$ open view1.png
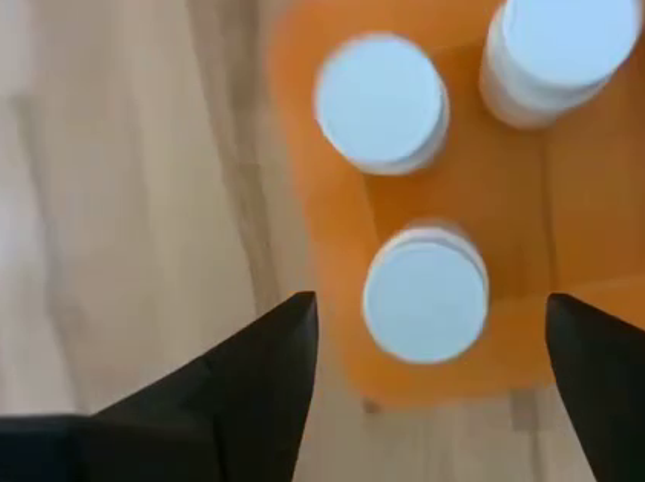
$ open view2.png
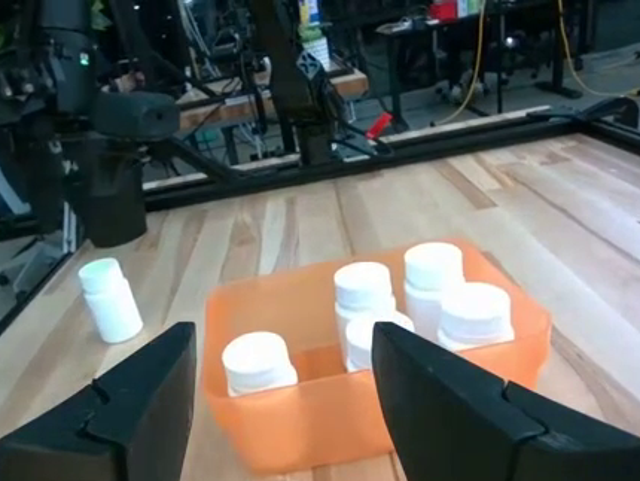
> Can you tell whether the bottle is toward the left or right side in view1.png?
Right
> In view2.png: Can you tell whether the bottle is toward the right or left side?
Left
